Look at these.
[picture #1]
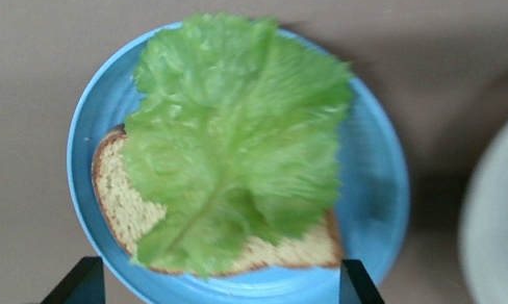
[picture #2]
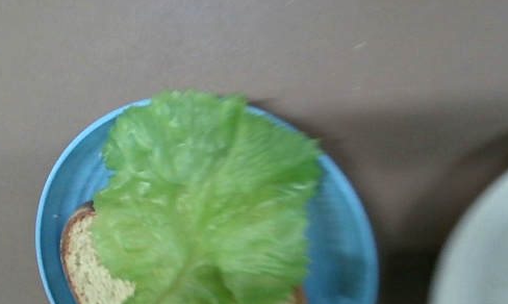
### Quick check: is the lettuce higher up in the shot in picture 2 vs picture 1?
no

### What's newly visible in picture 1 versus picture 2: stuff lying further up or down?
down

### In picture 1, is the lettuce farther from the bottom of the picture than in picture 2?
yes

